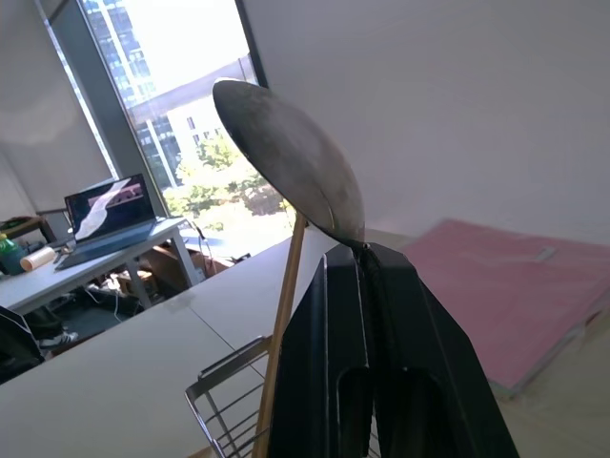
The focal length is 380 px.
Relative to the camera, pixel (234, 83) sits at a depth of 114 millimetres.
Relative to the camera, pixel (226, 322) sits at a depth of 635 millimetres.
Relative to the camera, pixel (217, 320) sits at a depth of 651 millimetres.
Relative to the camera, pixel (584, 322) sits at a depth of 382 millimetres.
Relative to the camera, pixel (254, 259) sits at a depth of 835 millimetres.
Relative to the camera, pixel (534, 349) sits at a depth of 374 millimetres.
